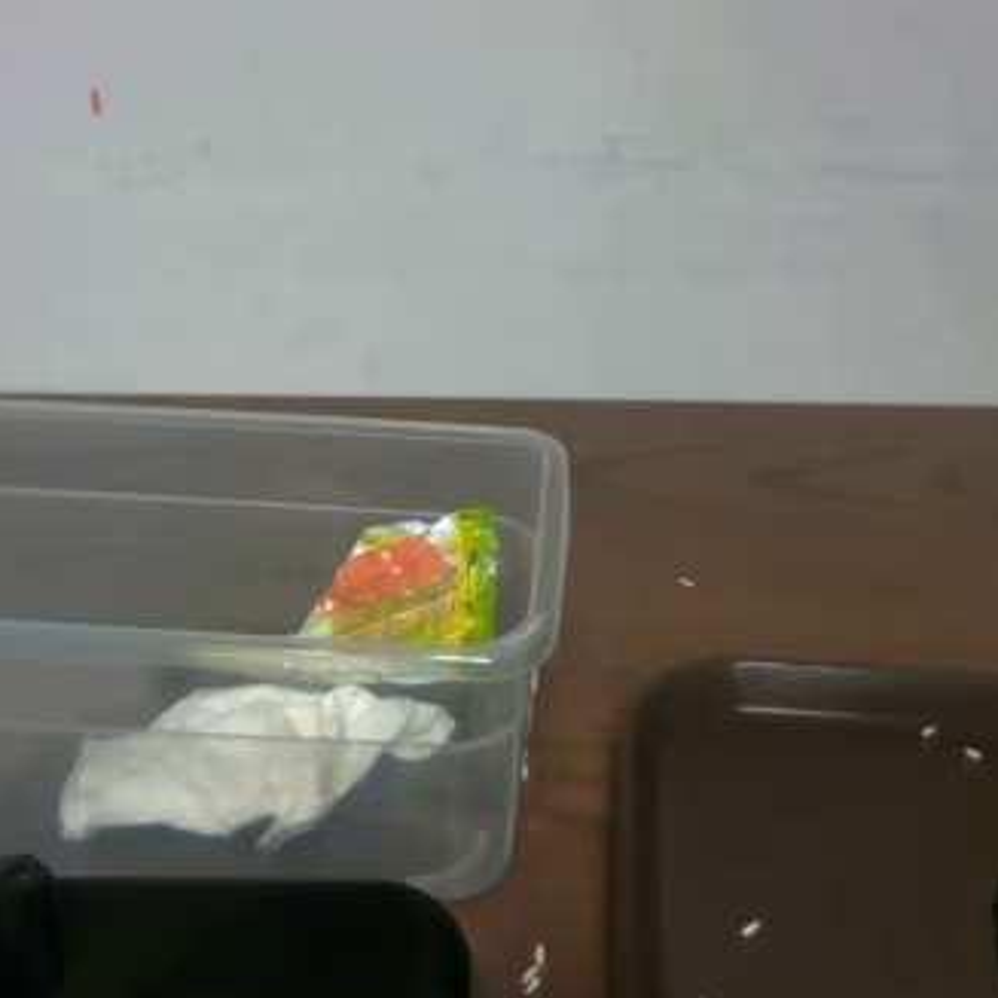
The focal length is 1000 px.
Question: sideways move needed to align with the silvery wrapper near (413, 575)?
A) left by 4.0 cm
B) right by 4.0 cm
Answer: A

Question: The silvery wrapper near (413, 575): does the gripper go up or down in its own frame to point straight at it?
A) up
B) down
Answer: B

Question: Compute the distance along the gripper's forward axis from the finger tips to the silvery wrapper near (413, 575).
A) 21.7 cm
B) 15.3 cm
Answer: A

